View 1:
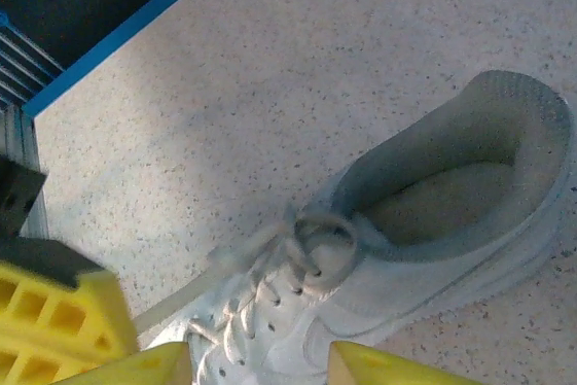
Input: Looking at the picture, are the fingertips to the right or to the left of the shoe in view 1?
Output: left
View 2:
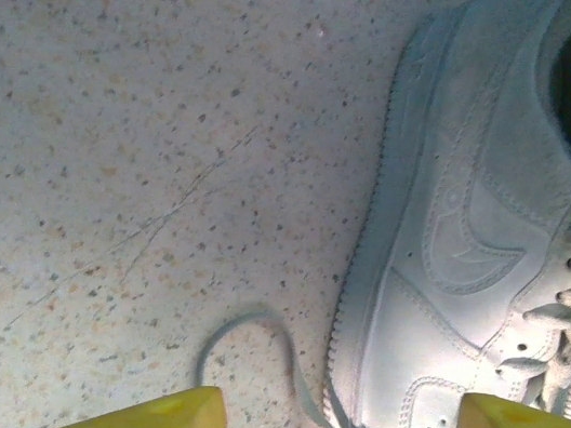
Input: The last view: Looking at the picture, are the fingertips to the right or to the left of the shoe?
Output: left
